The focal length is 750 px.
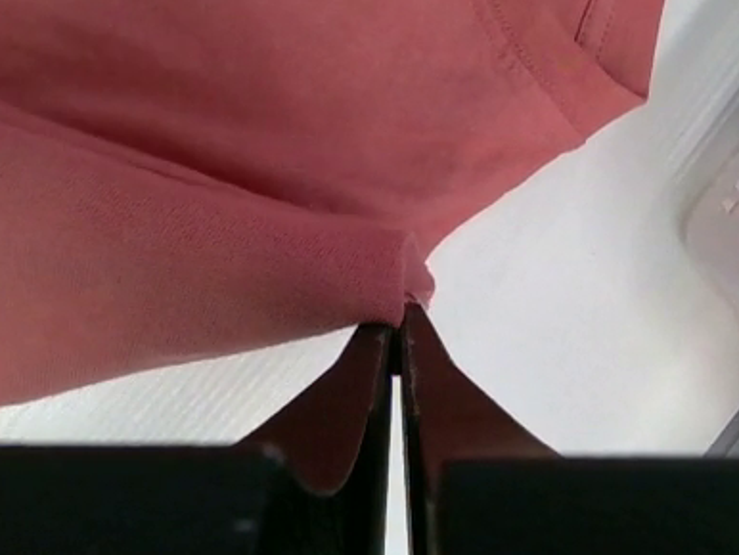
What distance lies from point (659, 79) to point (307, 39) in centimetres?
14.1

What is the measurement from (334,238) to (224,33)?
73 mm

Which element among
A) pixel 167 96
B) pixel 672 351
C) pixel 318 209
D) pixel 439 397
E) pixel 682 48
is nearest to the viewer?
pixel 439 397

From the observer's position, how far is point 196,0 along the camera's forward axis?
0.19 m

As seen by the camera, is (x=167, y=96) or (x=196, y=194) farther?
(x=167, y=96)

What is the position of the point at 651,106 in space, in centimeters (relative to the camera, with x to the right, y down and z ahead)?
(10.5, -6.4, 27.1)

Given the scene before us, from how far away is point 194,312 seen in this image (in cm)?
17.9

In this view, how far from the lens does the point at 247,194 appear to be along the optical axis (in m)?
0.20

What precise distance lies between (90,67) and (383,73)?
0.08 meters

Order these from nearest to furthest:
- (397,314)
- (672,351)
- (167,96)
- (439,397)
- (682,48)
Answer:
(439,397) → (397,314) → (167,96) → (682,48) → (672,351)

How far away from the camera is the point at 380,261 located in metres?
0.16

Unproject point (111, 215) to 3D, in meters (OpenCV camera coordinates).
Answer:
(-0.058, -0.014, 0.173)

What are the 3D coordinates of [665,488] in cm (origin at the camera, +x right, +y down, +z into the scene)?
(1.3, 0.9, 3.3)

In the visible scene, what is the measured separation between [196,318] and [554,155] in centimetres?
13.0

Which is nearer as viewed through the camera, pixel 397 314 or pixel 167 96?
pixel 397 314

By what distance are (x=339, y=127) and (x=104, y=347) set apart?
8.7 cm

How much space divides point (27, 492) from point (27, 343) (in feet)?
0.55

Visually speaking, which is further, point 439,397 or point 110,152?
point 110,152

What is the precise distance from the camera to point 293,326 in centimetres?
17.0

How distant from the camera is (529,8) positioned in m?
0.22

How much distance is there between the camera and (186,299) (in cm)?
17.8

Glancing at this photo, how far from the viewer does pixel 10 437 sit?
0.697 feet

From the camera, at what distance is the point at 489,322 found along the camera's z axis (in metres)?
0.28
